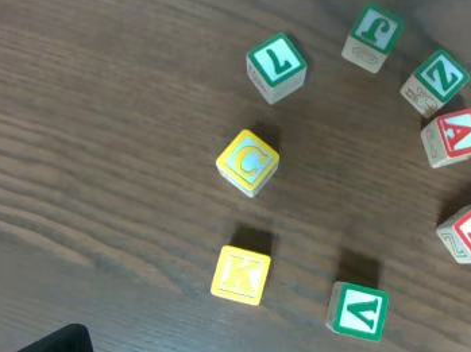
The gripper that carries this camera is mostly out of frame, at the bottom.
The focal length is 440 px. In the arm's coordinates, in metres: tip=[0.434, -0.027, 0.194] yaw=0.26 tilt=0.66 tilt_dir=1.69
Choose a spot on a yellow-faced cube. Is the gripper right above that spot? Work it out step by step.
Yellow-faced cube: pixel (242, 265)
Where the gripper would land: (266, 303)
Offset right in the image ≈ -0.015 m
Offset up in the image ≈ 0.025 m
Image right, in the arm's axes = (cos(yaw), sin(yaw)) = (cos(0.26), sin(0.26)) = (0.966, 0.257)
Image up, in the arm's axes = (-sin(yaw), cos(yaw)) = (-0.257, 0.966)
Move = offset right × image right + offset up × image up = -0.015 × (0.966, 0.257) + 0.025 × (-0.257, 0.966) = (-0.021, 0.020) m
Goal = tip + move = (0.434, -0.027) + (-0.021, 0.020) = (0.413, -0.007) m
Length of the move = √((-0.021)² + 0.020²) = 0.029 m
Lined up (within 0.02 m)? 0.029 ≥ 0.02, so no
